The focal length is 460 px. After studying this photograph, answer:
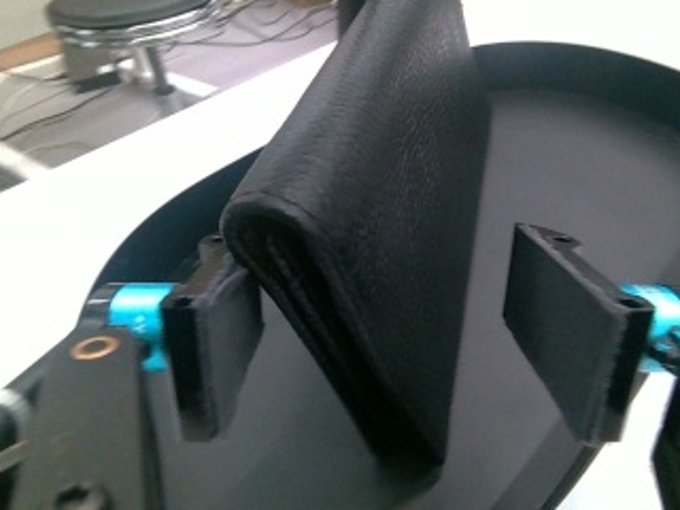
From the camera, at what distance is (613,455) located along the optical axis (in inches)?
5.08

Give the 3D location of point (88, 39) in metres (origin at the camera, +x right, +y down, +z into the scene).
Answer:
(-0.438, -0.375, 0.800)

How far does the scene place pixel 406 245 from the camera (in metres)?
0.124

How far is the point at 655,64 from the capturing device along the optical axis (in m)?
0.231

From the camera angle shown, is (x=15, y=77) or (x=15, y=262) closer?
(x=15, y=262)

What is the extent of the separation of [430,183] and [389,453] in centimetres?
8.0

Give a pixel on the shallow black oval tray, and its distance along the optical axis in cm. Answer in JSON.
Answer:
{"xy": [659, 158], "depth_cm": 22.4}

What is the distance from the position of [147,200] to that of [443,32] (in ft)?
0.563

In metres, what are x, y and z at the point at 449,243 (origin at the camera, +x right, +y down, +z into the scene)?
(0.038, -0.004, 0.160)

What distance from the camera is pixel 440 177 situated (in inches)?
6.14

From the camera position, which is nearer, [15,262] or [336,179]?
[336,179]

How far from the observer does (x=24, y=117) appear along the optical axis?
1.671 m

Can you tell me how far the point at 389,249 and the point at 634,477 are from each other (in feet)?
0.311

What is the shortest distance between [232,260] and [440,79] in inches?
4.78

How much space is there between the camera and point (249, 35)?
2.089 metres

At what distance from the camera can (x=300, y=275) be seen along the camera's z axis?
7.3 centimetres

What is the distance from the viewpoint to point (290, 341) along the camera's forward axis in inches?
6.48

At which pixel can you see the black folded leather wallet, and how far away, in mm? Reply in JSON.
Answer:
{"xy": [377, 200], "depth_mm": 90}

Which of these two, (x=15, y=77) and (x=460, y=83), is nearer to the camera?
(x=460, y=83)
